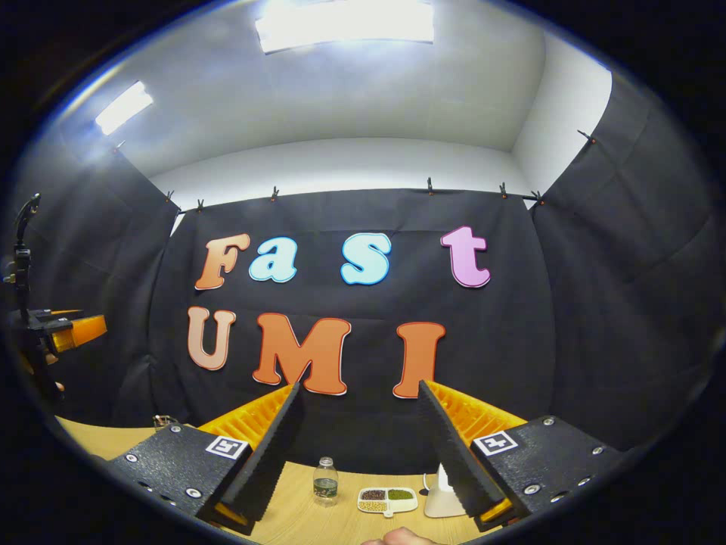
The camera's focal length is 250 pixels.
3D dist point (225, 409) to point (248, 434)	0.909 m
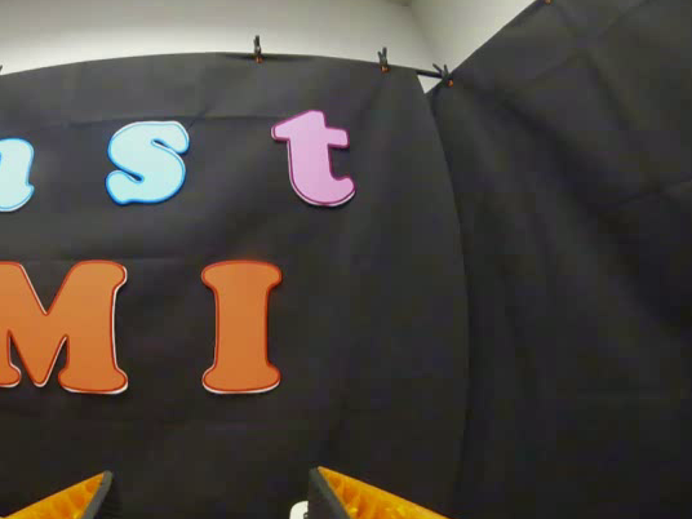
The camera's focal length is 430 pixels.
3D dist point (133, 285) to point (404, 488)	0.683 m
